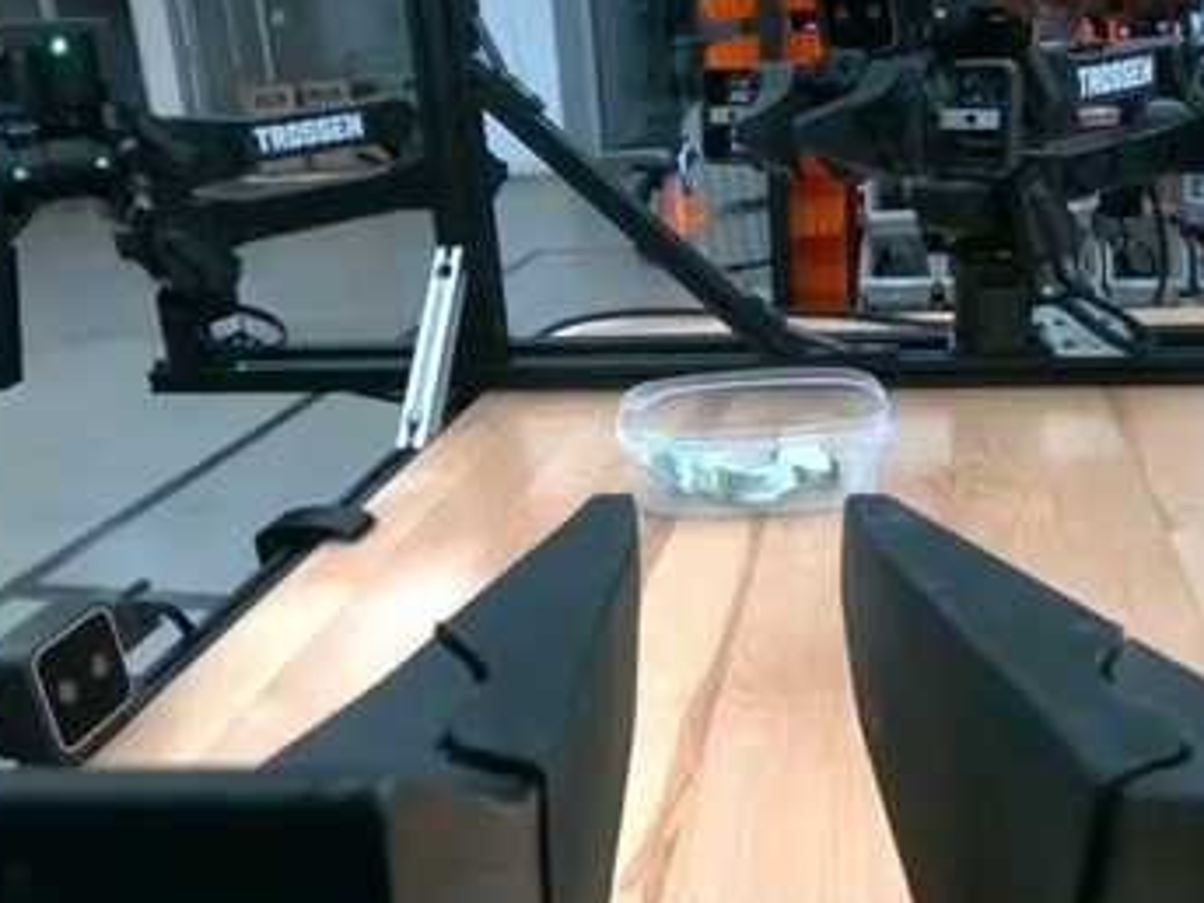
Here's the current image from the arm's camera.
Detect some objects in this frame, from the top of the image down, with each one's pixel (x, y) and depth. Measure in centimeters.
- orange storage bin: [820, 274]; 259.9 cm
- clear plastic container: [792, 439]; 58.1 cm

